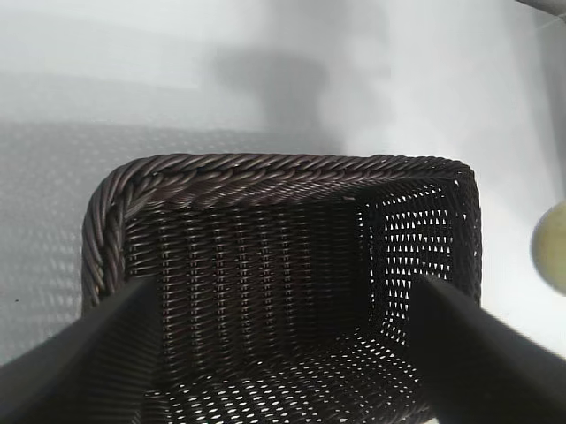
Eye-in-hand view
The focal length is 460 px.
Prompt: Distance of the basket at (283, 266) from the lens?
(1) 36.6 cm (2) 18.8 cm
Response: (1) 36.6 cm

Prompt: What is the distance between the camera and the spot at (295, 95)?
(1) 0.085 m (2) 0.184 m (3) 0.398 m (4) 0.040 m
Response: (3) 0.398 m

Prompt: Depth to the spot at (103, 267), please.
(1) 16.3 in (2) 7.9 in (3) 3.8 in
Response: (2) 7.9 in

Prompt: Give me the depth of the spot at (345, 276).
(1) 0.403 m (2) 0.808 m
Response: (1) 0.403 m

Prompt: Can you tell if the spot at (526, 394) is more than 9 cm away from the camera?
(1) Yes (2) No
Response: (2) No

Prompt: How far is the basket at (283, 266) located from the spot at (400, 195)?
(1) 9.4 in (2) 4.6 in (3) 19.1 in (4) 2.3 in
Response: (2) 4.6 in

